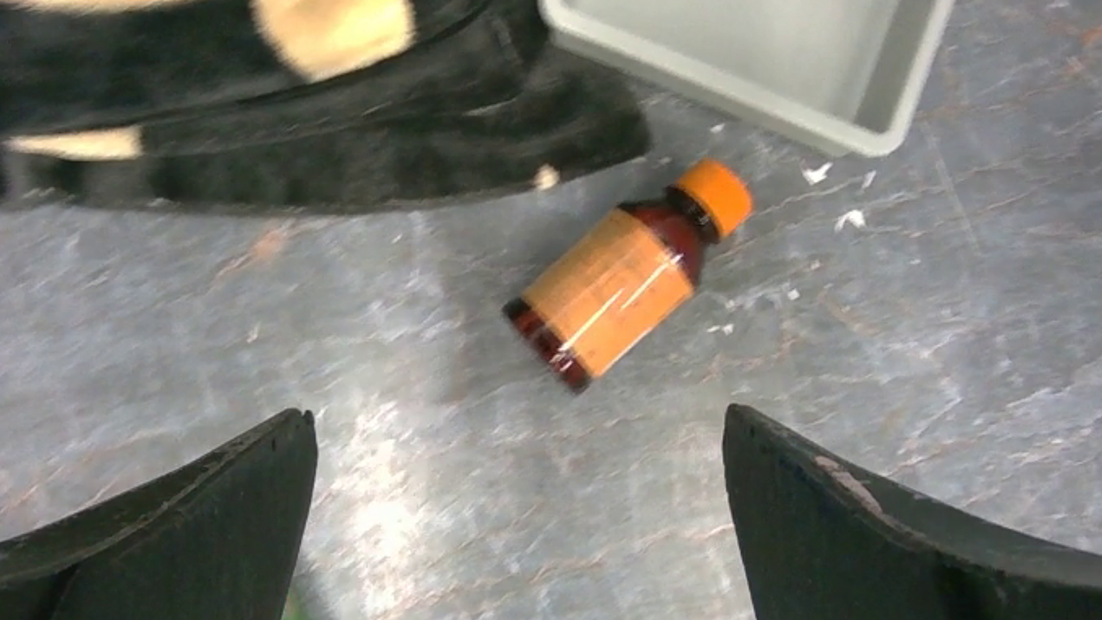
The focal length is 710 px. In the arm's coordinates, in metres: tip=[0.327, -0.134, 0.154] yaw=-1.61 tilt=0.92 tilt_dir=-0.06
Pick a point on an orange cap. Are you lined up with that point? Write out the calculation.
Orange cap: pixel (708, 183)
Where the gripper would land if lowered vertically: (511, 391)
Gap right in the picture: about 0.073 m
Gap up in the picture: about 0.078 m
Picture right, in the arm's axes = (cos(yaw), sin(yaw)) = (cos(-1.61), sin(-1.61)) = (-0.039, -0.999)
Picture up, in the arm's axes = (-sin(yaw), cos(yaw)) = (0.999, -0.039)
Move = gap right * picture right + gap up * picture up = 0.073 * (-0.039, -0.999) + 0.078 * (0.999, -0.039) = (0.075, -0.076) m
New position = tip + move = (0.327, -0.134) + (0.075, -0.076) = (0.402, -0.210) m
Length of the move = sqrt(0.075^2 + (-0.076)^2) = 0.107 m
Lined up (within 0.02 m)? 0.107 >= 0.02, so no
